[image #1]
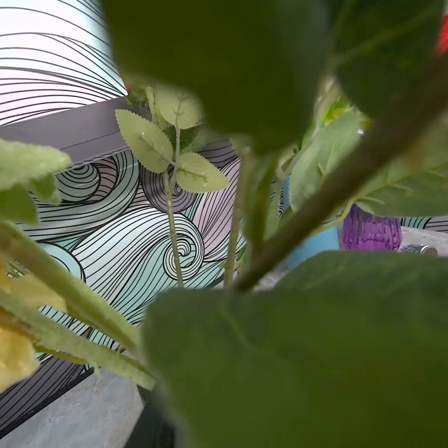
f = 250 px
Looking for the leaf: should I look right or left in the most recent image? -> left
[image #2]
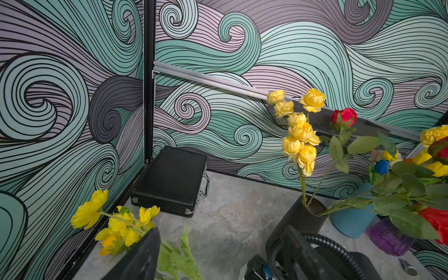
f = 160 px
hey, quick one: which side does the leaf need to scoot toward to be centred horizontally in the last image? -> left
